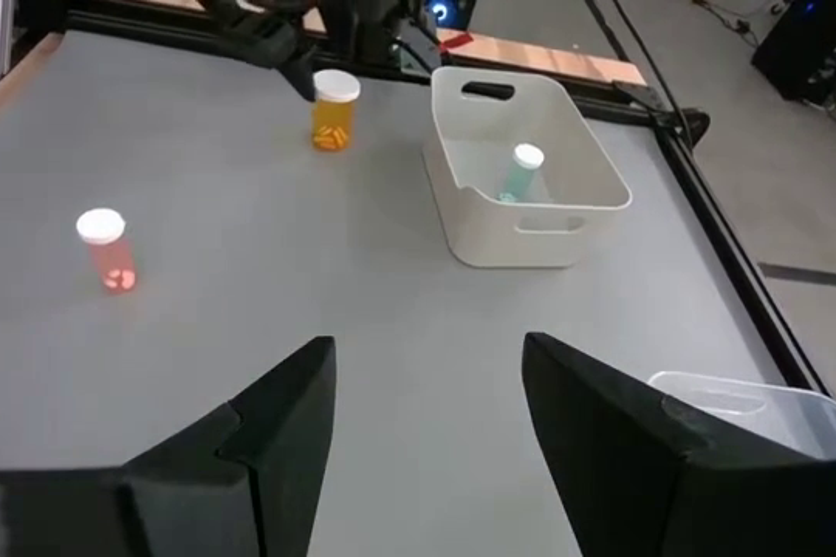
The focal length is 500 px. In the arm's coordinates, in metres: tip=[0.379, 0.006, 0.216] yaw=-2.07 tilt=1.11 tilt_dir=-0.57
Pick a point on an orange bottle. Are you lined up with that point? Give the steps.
Orange bottle: at (336, 110)
Where the gripper would land, going straight down: below the picture
Offset right in the picture ≈ -0.038 m
Offset up in the picture ≈ 0.370 m
Picture right, in the arm's axes = (cos(yaw), sin(yaw)) = (cos(-2.07), sin(-2.07)) = (-0.479, -0.878)
Picture up, in the arm's axes = (-sin(yaw), cos(yaw)) = (0.878, -0.479)
Move = offset right * picture right + offset up * picture up = -0.038 * (-0.479, -0.878) + 0.370 * (0.878, -0.479) = (0.343, -0.144) m
Goal = tip + move = (0.379, 0.006) + (0.343, -0.144) = (0.722, -0.138) m
Length of the move = sqrt(0.343^2 + (-0.144)^2) = 0.372 m
Lined up (within 0.02 m)? 0.372 >= 0.02, so no
